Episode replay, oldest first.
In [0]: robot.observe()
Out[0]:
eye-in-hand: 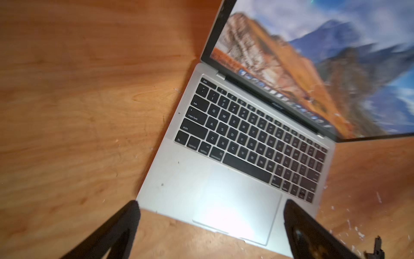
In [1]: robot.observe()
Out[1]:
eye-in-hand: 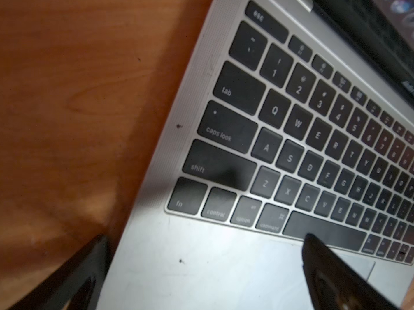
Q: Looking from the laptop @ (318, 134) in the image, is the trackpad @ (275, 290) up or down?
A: down
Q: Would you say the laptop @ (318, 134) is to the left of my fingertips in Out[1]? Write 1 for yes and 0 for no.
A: 0
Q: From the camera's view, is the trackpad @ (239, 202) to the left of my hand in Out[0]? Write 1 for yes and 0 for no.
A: 0
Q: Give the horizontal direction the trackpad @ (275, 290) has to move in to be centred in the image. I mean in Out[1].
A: left
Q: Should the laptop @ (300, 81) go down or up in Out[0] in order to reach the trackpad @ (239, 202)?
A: down
